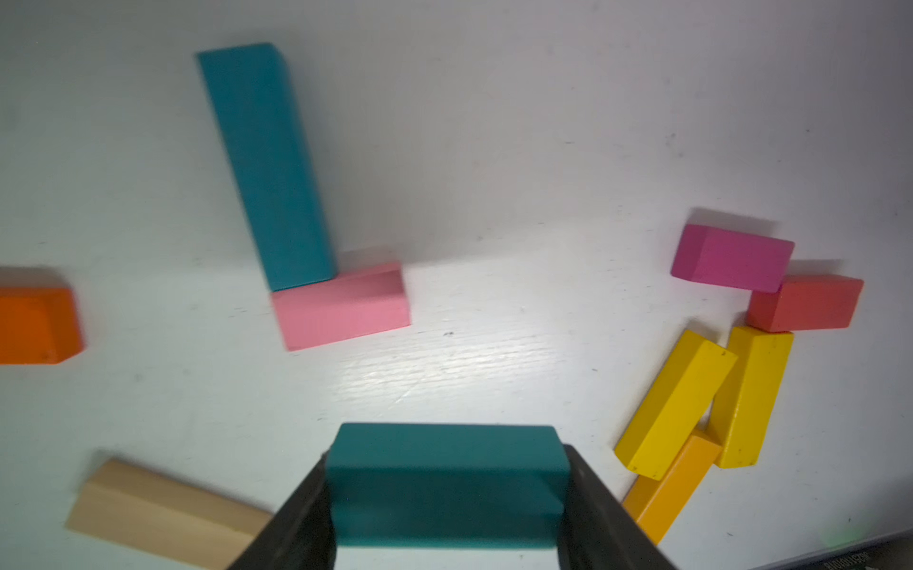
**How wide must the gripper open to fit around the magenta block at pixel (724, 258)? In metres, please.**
I'd say 0.028 m.

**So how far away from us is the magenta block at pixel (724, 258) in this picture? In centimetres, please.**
Looks like 17.1 cm.

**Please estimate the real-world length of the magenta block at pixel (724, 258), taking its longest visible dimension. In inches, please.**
About 2.4 in, I think.

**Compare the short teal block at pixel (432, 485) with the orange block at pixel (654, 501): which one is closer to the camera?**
The short teal block sits closer.

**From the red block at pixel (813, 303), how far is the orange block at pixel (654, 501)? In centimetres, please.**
Close to 14.9 cm.

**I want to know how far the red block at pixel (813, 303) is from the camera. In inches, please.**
Close to 7.4 in.

